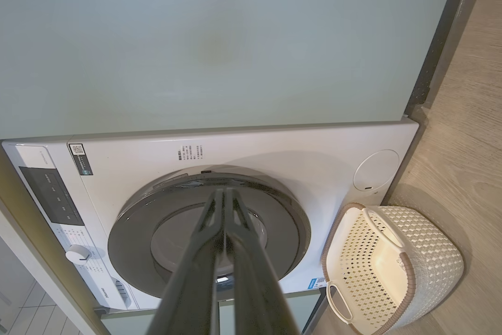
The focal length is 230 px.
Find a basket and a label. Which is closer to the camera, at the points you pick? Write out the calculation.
Basket: pixel (392, 261), depth ≈ 57.4 cm
Label: pixel (189, 151), depth ≈ 41.9 cm
Depths: 41.9 < 57.4
Closer to the camera: label
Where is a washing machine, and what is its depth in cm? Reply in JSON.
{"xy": [121, 186], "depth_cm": 43.7}
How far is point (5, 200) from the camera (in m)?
0.41
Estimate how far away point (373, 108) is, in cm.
42.4
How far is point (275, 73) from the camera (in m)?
0.37
